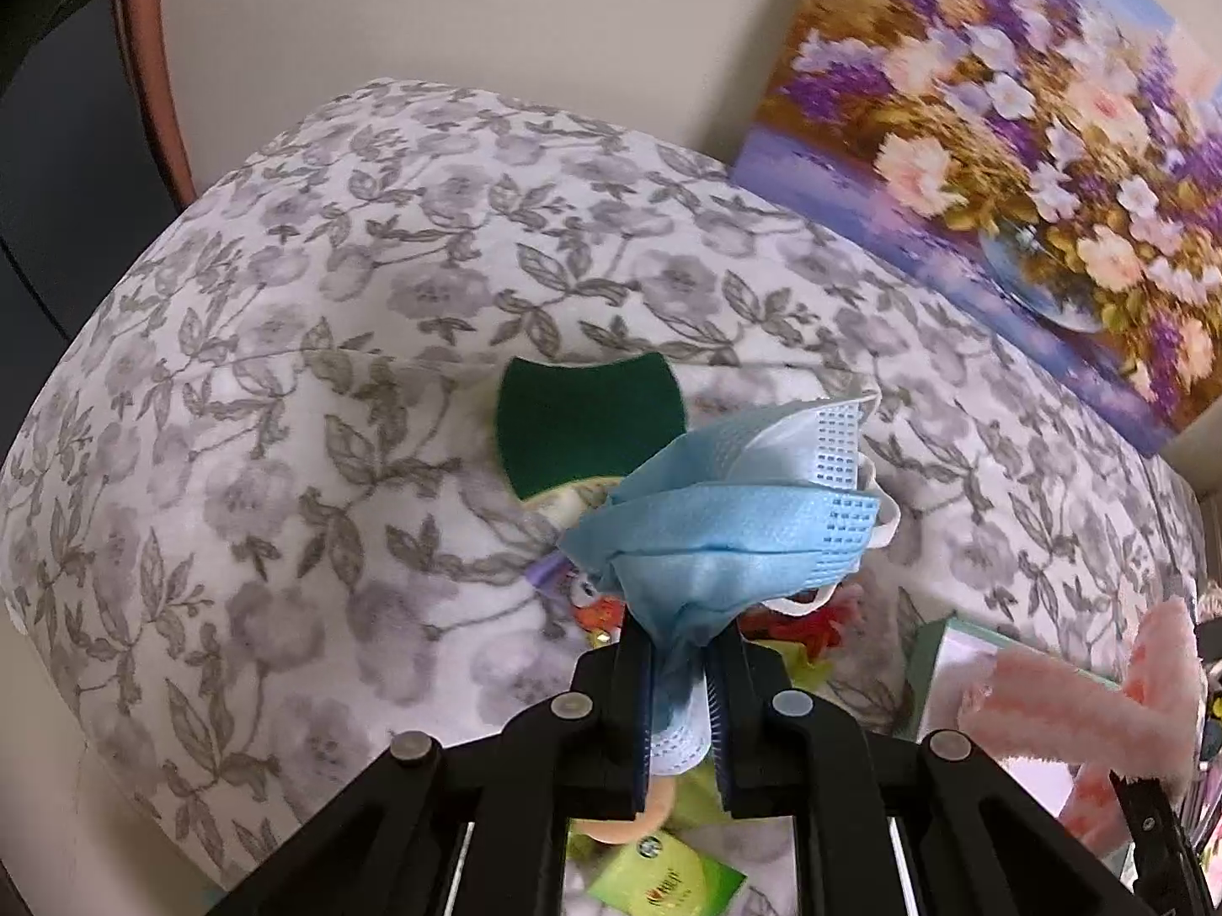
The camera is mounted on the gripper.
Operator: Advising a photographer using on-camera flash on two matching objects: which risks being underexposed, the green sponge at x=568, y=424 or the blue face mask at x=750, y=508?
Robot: The green sponge
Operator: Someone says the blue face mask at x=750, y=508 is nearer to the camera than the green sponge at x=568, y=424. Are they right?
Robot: Yes
